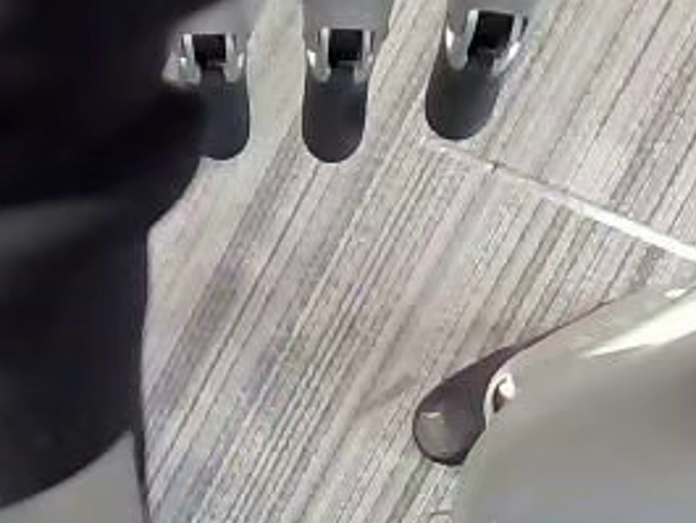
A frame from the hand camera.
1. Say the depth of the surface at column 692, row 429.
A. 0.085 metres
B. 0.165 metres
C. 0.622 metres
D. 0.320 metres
B.
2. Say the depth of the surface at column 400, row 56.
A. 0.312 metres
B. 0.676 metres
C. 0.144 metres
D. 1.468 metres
B.
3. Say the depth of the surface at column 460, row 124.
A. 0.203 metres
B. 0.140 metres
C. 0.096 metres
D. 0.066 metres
A.
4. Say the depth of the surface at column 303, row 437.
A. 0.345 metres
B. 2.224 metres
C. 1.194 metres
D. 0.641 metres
D.
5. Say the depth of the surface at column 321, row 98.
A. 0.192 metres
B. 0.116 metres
A.
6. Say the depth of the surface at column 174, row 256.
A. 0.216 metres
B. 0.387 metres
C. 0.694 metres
C.
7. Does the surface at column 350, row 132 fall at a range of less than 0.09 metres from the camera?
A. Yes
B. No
B.
